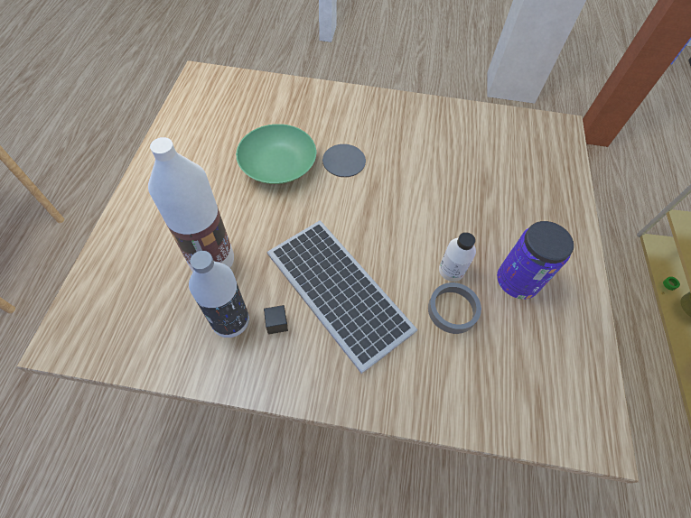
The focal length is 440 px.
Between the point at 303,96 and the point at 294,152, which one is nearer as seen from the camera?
the point at 294,152

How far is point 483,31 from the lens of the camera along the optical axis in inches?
96.12

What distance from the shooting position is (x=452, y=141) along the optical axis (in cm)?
106.7

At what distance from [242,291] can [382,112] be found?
0.579 meters

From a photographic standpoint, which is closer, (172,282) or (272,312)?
(272,312)

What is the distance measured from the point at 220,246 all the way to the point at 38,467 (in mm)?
1033

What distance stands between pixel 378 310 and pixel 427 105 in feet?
1.958

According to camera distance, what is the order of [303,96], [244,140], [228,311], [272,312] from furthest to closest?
[303,96], [244,140], [272,312], [228,311]

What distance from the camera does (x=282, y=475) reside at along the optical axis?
130.0 cm

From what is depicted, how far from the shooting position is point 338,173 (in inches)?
39.25

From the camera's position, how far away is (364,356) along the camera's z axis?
0.773 meters

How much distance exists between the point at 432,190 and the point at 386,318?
335 millimetres

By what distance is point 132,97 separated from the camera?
81.69 inches

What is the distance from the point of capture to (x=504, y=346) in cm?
81.0

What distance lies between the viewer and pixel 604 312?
0.851 m

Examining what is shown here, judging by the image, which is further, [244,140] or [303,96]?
[303,96]

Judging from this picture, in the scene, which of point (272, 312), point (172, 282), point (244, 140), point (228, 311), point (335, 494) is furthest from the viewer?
point (335, 494)

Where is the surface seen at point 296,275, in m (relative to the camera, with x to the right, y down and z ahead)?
(-0.093, 0.032, 0.848)

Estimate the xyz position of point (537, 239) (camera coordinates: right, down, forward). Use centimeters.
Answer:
(32.4, -3.3, 74.8)

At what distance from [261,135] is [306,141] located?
106 mm

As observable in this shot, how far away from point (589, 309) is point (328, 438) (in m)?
0.850

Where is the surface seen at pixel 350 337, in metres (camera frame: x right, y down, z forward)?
(0.008, 0.140, 0.789)

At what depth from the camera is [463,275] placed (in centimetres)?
87.6
